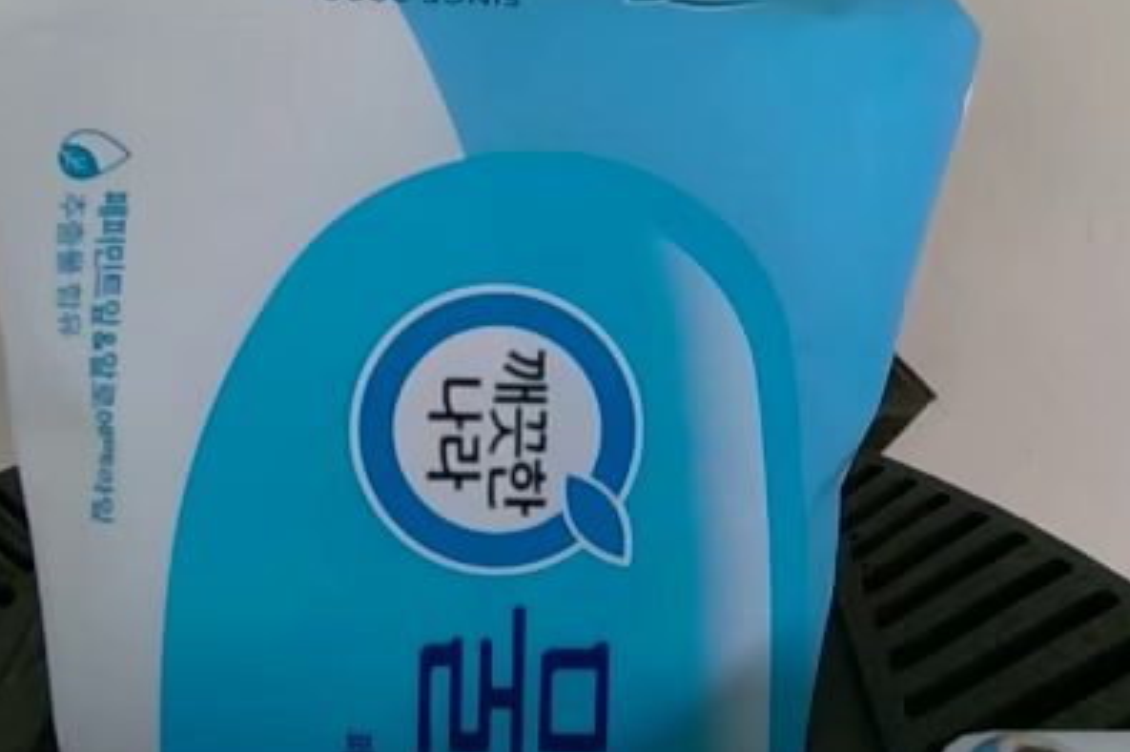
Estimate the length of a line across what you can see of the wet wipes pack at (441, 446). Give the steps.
Actual size ≈ 6.1 cm
Edges: (18, 440), (851, 452)
Apparent size = √((851 - 18)² + (452 - 440)²) = 833 px
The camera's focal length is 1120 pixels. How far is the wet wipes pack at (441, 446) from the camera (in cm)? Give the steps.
Depth = focal length · actual size / apparent size = 1120 · 6.1 / 833 = 8.2 cm
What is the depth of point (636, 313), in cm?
8.0
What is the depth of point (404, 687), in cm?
8.1
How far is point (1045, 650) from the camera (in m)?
0.083
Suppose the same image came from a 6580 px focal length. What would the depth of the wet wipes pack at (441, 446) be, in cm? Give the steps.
Depth = focal length · actual size / apparent size = 6580 · 6.1 / 833 = 48.2 cm
